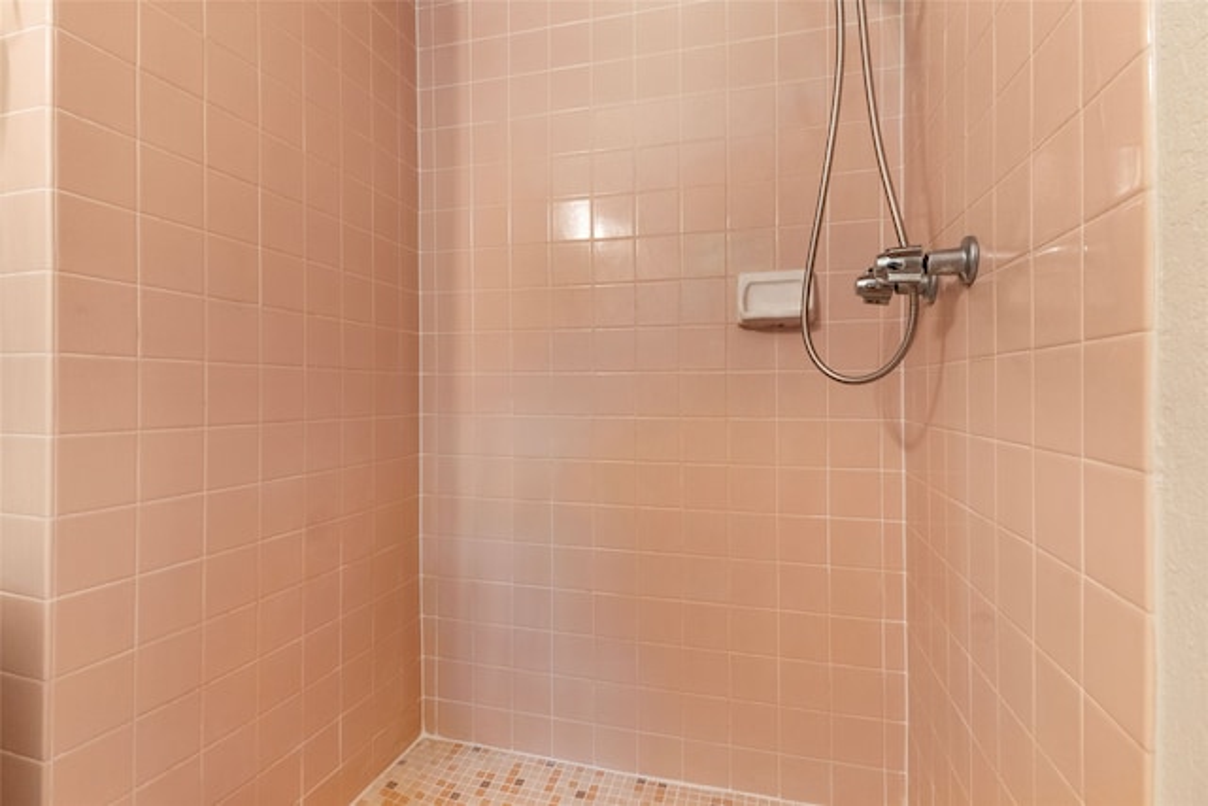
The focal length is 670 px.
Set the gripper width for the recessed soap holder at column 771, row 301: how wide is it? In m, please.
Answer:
The recessed soap holder at column 771, row 301: about 0.15 m.
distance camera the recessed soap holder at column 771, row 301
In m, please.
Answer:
About 1.24 m.
